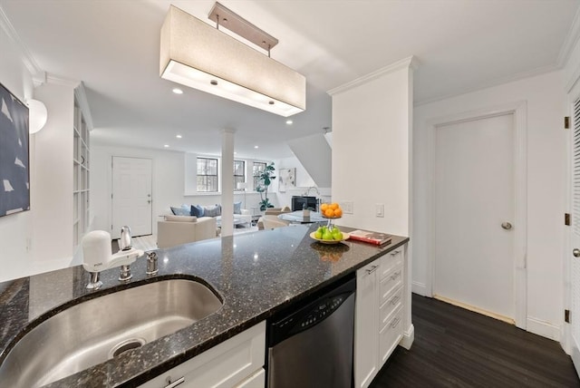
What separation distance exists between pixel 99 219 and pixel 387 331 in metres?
6.91

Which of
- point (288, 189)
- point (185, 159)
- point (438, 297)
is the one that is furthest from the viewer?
point (288, 189)

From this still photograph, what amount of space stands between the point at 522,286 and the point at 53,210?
451 cm

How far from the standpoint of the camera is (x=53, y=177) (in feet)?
7.19

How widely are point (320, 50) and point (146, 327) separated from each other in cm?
205

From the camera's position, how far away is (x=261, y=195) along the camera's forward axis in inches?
354

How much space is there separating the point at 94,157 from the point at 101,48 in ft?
17.0

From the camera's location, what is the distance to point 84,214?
11.6 feet

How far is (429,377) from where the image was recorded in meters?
1.57

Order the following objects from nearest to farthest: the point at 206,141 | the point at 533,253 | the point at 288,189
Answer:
the point at 533,253 < the point at 206,141 < the point at 288,189

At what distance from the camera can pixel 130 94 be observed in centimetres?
261

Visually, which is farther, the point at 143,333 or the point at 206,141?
the point at 206,141

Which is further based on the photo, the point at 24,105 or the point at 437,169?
the point at 437,169

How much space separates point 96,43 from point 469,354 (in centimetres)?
374

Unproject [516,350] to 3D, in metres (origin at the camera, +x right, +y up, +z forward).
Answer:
(1.82, -1.26, 1.83)

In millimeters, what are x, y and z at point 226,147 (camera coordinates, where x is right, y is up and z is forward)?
(-1182, 864, 4199)

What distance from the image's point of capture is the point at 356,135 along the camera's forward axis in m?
2.22

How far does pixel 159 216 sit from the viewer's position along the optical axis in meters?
6.43

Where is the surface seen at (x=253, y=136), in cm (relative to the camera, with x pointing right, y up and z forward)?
(-78, 123, 484)

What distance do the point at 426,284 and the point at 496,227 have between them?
94cm

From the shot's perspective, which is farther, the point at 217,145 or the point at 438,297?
the point at 217,145

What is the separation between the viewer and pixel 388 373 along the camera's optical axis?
1.60 m

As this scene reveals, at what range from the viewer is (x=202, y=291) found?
105 cm
